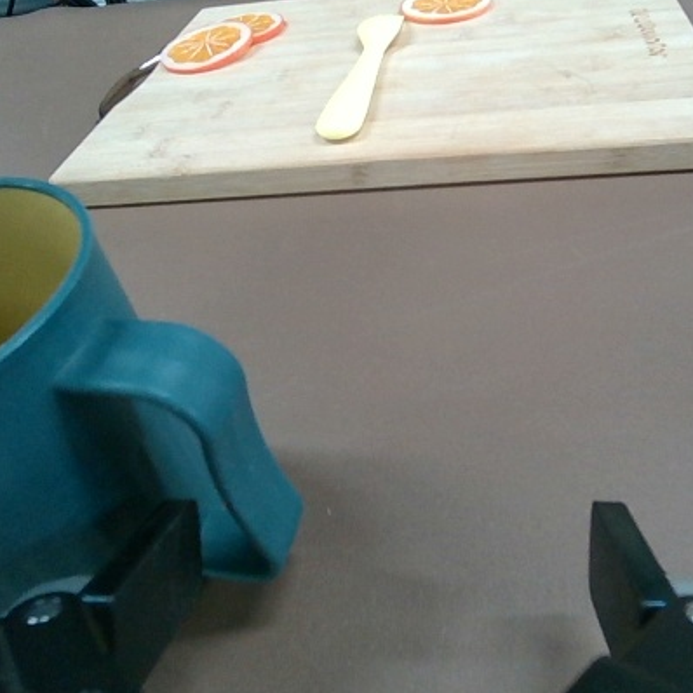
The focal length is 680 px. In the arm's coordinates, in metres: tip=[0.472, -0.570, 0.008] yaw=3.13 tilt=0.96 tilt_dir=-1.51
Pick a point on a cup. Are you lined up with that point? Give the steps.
Cup: at (42, 417)
Going straight down, the gripper lands at: (404, 574)
Gap right in the picture ≈ -0.054 m
Gap up in the picture ≈ -0.008 m (as if seen from straight overhead; perspective puts the point's pixel above the landing spot)
Picture right, in the arm's axes = (cos(yaw), sin(yaw)) = (cos(3.13), sin(3.13)) = (-1.000, 0.012)
Picture up, in the arm's axes = (-sin(yaw), cos(yaw)) = (-0.012, -1.000)
Move = gap right × picture right + gap up × picture up = -0.054 × (-1.000, 0.012) + (-0.008) × (-0.012, -1.000) = (0.054, 0.007) m
Target = tip + move = (0.472, -0.570) + (0.054, 0.007) = (0.526, -0.563) m
Distance to move = √(0.054² + 0.007²) = 0.054 m
Lined up (within 0.02 m)? 0.054 ≥ 0.02, so no
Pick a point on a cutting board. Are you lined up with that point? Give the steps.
Cutting board: at (584, 77)
Going straight down, the gripper lands at: (404, 574)
Gap right in the picture ≈ 0.087 m
Gap up in the picture ≈ 0.246 m
Picture right, in the arm's axes = (cos(yaw), sin(yaw)) = (cos(3.13), sin(3.13)) = (-1.000, 0.012)
Picture up, in the arm's axes = (-sin(yaw), cos(yaw)) = (-0.012, -1.000)
Move = gap right × picture right + gap up × picture up = 0.087 × (-1.000, 0.012) + 0.246 × (-0.012, -1.000) = (-0.090, -0.245) m
Target = tip + move = (0.472, -0.570) + (-0.090, -0.245) = (0.382, -0.815) m
Distance to move = √((-0.090)² + (-0.245)²) = 0.261 m
Lined up (within 0.02 m)? 0.261 ≥ 0.02, so no
